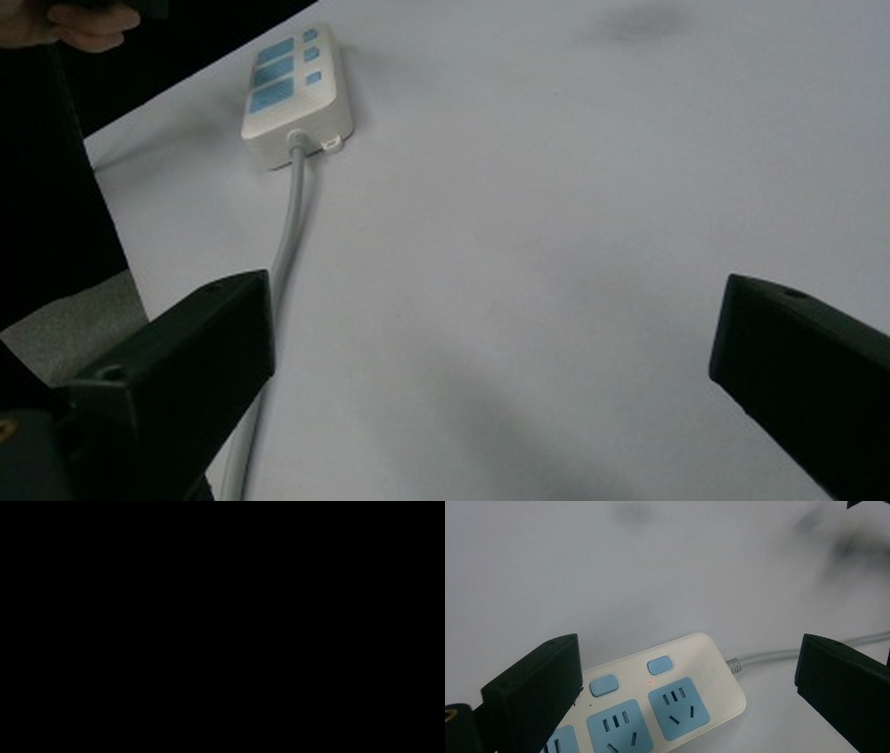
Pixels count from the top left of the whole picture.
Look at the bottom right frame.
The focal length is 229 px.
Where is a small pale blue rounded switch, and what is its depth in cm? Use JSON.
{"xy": [659, 663], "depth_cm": 17.5}
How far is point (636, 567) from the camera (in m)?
0.256
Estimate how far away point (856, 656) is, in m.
0.069
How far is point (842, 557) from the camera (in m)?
0.322
